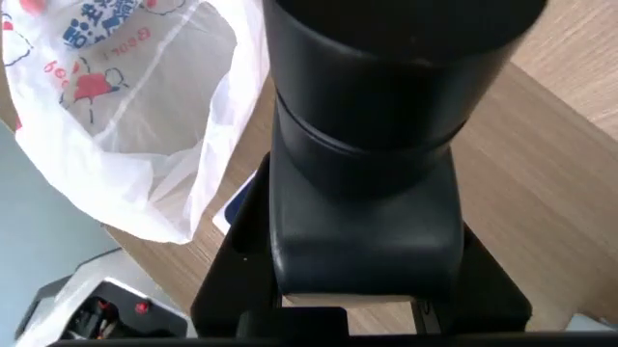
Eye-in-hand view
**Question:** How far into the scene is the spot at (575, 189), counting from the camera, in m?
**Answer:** The camera is 0.361 m from the spot at (575, 189).

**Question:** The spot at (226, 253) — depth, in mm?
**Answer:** Close to 82 mm.

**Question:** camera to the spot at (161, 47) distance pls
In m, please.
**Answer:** Somewhere near 0.390 m.

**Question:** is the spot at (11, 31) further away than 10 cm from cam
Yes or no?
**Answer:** yes

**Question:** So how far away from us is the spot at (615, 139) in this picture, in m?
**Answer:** Around 0.368 m.

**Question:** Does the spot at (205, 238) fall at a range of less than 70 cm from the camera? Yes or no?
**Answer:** yes

